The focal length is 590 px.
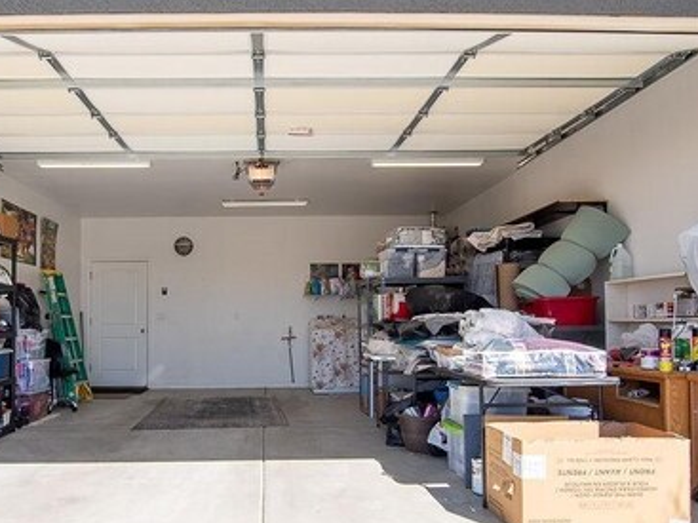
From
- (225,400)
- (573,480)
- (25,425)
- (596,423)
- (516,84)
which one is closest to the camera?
(573,480)

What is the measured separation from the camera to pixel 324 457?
449cm

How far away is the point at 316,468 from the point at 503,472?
149 centimetres

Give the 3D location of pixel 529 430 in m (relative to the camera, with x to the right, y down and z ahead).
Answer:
(0.95, 0.91, 3.20)

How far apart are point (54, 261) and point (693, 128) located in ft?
24.9

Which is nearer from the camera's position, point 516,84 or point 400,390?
point 516,84

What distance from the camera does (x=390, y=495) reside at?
138 inches

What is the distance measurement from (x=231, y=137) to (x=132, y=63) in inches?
65.5

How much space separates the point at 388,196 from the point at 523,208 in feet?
7.25

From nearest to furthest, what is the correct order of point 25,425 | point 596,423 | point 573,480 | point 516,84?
point 573,480 → point 596,423 → point 516,84 → point 25,425

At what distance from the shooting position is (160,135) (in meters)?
4.99

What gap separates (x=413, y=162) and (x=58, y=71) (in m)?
3.46

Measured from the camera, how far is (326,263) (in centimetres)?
989

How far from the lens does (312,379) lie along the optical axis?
9195 mm

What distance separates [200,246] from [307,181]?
3037 mm

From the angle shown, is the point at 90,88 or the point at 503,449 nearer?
the point at 503,449

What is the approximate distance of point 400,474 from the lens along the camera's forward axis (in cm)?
402

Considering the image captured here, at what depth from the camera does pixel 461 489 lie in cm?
368

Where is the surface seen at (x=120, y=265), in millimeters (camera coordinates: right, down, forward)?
(-3841, 62, 9481)

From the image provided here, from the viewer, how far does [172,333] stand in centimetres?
947

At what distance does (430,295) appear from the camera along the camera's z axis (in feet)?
18.9

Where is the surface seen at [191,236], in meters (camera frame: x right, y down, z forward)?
(-2.66, -0.41, 9.64)
